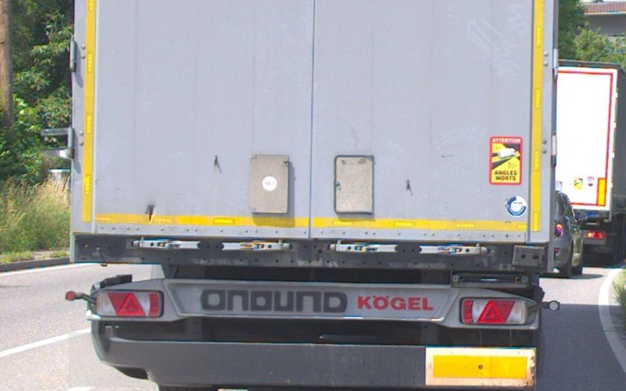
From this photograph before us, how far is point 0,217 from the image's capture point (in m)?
37.8

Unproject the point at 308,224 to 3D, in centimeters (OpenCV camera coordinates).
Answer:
(-2, 15, 1244)

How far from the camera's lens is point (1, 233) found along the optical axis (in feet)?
124

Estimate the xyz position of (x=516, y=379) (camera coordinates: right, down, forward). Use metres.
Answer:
(1.06, 0.95, 12.46)

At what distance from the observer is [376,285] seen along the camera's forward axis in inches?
619

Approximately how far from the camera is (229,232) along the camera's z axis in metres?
12.5

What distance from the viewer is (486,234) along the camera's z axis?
487 inches

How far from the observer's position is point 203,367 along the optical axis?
12642 mm

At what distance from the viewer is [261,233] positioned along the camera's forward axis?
1244 centimetres

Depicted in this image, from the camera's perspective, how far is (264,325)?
13511 mm

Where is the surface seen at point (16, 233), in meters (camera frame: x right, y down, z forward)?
(-4.73, 0.60, 38.49)

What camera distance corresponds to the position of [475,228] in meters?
12.3
